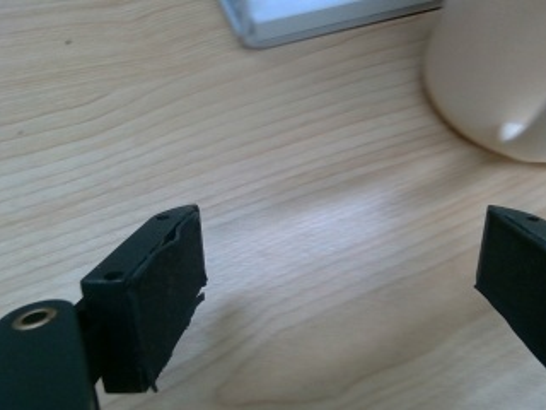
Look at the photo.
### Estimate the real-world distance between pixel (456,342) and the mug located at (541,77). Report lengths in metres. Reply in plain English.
The segment joining pixel (456,342) and the mug located at (541,77) has a length of 0.086 metres.

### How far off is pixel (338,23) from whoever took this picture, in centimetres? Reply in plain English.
The estimated depth of pixel (338,23) from the camera is 17.6 centimetres.

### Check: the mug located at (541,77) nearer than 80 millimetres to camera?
No.

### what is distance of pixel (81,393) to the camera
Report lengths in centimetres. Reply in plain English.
The estimated depth of pixel (81,393) from the camera is 4.8 centimetres.

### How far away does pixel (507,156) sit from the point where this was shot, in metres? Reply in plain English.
The z-distance from the camera to pixel (507,156) is 0.139 metres.

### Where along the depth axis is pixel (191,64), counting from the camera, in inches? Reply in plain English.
The distance from the camera to pixel (191,64) is 6.8 inches.

